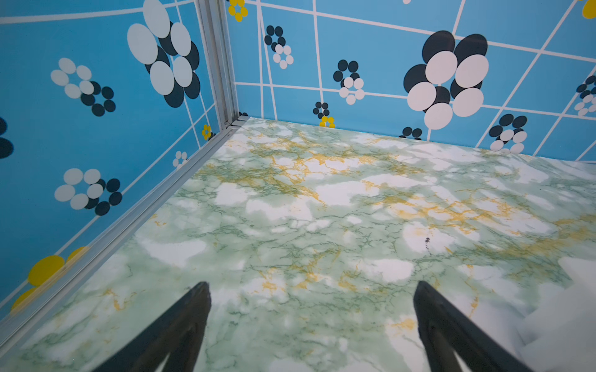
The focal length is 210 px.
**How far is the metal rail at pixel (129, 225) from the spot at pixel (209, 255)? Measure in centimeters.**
Roughly 12.0 cm.

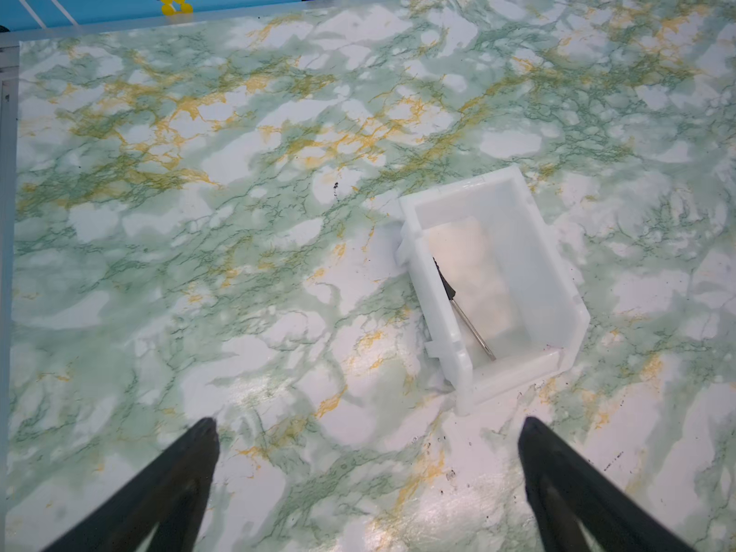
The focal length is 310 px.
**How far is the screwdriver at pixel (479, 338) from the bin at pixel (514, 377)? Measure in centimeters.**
Roughly 5.2 cm.

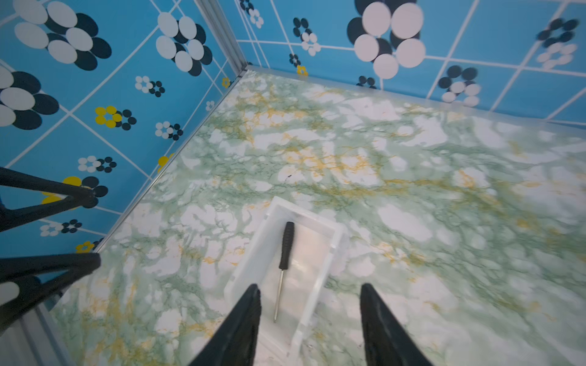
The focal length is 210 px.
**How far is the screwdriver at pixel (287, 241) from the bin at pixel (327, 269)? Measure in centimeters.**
Roughly 10.7 cm.

